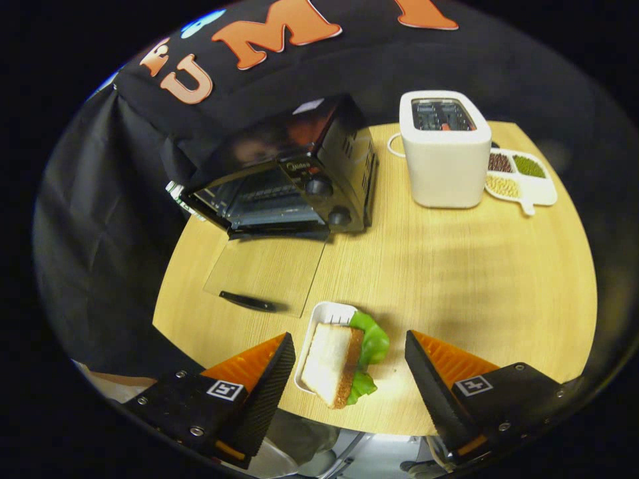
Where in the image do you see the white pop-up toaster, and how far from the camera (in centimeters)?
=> 446,150, 22cm
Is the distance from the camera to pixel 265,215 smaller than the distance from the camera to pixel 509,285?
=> no
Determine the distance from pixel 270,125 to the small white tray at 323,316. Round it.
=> around 37cm
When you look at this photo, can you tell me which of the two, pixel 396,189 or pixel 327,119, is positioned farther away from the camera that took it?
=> pixel 396,189
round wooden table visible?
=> yes
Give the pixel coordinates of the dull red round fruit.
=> This photo doesn't show any dull red round fruit.
